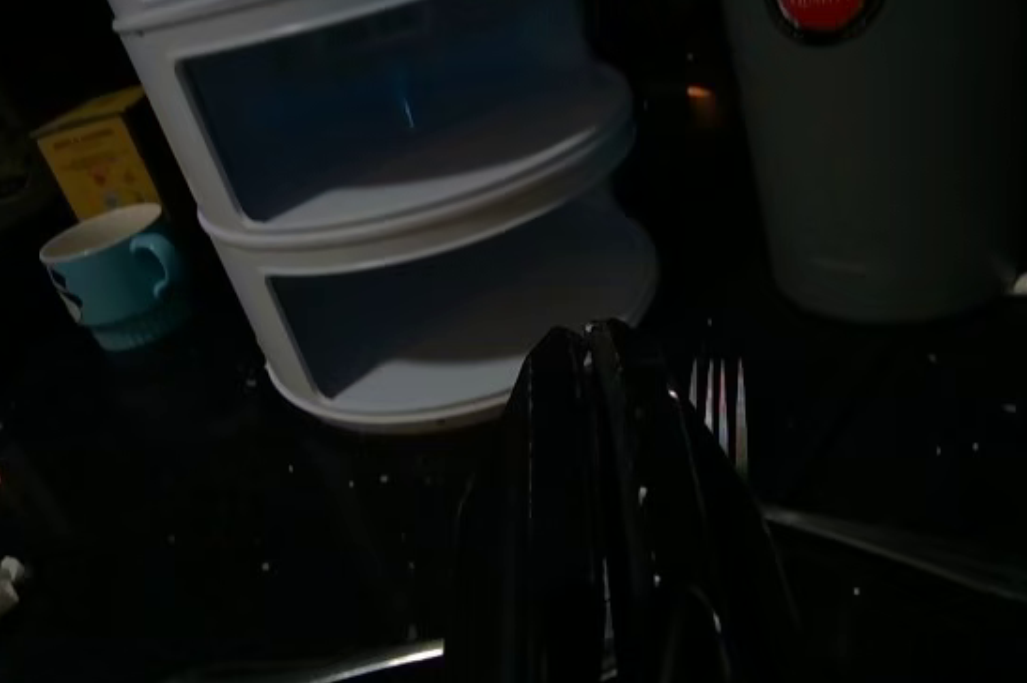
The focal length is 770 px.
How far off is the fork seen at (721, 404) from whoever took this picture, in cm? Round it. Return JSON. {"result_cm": 30}
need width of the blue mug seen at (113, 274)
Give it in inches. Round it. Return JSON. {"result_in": 3}
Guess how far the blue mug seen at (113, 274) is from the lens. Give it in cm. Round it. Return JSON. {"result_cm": 49}
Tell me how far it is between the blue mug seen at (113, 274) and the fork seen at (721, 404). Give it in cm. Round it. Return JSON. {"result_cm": 39}
